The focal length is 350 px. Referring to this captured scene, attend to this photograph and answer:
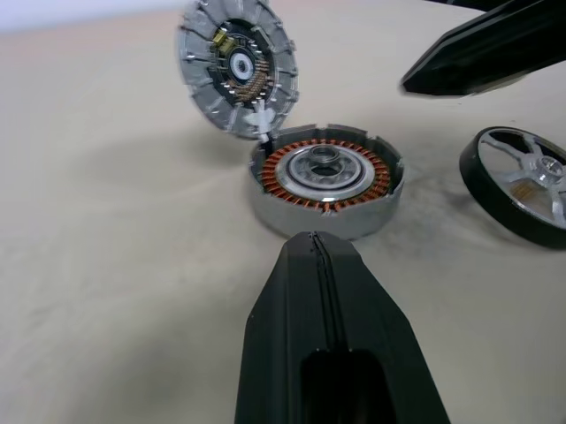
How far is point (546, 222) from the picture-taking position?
17.4 cm

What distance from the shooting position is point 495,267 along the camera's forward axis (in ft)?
0.61

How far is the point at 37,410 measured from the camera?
13.4 centimetres

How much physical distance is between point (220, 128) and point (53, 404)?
0.504 ft

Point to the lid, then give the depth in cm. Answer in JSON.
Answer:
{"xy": [237, 66], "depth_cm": 21.8}

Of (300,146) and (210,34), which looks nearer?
(210,34)

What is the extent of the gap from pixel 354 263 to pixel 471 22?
13.8cm

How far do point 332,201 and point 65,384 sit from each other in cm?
14.8

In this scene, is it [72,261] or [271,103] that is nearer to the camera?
[72,261]

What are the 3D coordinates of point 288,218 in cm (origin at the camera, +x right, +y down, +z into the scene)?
(0.5, 0.3, 18.9)

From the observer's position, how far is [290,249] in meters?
0.09

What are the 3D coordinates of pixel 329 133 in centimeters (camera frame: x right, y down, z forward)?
(3.4, -5.5, 24.4)

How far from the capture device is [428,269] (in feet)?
0.60

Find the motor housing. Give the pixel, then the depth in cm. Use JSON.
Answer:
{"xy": [325, 177], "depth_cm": 20.4}

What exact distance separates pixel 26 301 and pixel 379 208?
184 mm

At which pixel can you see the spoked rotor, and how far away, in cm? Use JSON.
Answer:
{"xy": [522, 180], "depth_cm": 19.3}

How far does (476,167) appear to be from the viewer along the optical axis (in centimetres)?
19.8

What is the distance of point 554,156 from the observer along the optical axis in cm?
22.5

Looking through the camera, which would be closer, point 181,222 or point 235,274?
point 235,274

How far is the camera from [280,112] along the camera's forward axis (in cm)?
23.9
